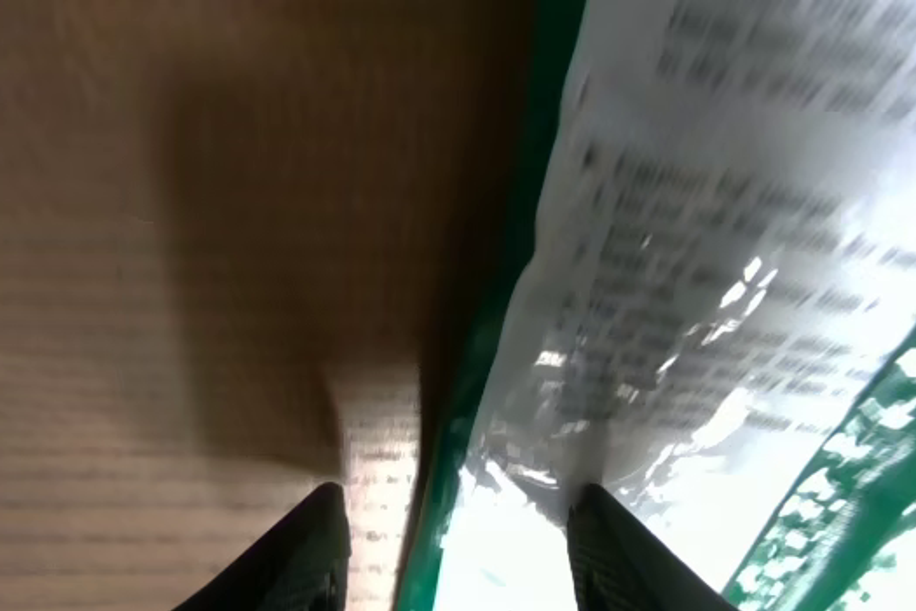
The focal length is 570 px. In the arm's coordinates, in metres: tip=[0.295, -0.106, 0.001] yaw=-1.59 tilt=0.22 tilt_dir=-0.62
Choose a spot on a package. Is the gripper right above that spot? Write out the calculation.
Package: at (758, 199)
Going straight down, the gripper lands at: (440, 481)
Offset right in the image ≈ 0.050 m
Offset up in the image ≈ 0.052 m
Image right, in the arm's axes = (cos(yaw), sin(yaw)) = (cos(-1.59), sin(-1.59)) = (-0.019, -1.000)
Image up, in the arm's axes = (-sin(yaw), cos(yaw)) = (1.000, -0.019)
Move = offset right * image right + offset up * image up = 0.050 * (-0.019, -1.000) + 0.052 * (1.000, -0.019) = (0.051, -0.051) m
Target = tip + move = (0.295, -0.106) + (0.051, -0.051) = (0.346, -0.157) m
Distance to move = sqrt(0.051^2 + (-0.051)^2) = 0.072 m
Lined up (within 0.02 m)? 0.072 >= 0.02, so no
